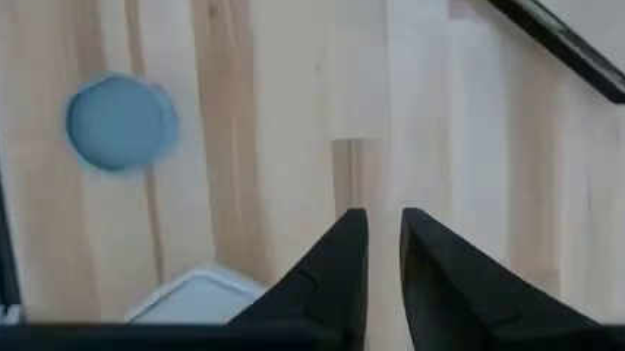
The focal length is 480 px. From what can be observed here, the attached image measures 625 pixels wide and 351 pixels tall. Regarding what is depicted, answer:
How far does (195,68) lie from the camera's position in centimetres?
33.7

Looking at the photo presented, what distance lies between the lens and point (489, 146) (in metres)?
0.347

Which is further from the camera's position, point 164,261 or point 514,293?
point 164,261

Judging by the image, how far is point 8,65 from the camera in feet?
1.105

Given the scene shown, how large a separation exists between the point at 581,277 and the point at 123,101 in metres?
0.372

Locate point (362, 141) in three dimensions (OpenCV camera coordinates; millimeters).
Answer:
(37, -26, 346)

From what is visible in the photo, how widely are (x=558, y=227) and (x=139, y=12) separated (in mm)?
348

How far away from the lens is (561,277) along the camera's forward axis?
366 mm

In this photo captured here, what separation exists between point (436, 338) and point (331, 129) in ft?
0.897

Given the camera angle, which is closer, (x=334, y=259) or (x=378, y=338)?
(x=334, y=259)

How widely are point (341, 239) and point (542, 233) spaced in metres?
0.324

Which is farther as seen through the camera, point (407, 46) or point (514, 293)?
point (407, 46)

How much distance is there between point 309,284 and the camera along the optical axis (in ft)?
0.231

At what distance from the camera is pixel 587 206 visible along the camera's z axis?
1.168ft

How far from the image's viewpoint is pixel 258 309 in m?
0.065

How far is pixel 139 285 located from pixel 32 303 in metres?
0.080

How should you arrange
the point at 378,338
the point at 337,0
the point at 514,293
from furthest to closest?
1. the point at 378,338
2. the point at 337,0
3. the point at 514,293

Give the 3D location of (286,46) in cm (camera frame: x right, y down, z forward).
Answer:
(-1.8, -9.2, 33.4)

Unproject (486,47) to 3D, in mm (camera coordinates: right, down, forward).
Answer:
(127, -94, 334)

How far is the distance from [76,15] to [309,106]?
172mm

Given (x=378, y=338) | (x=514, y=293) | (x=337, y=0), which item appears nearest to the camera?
(x=514, y=293)

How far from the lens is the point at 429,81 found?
13.33 inches

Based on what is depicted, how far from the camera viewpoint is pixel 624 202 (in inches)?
13.99
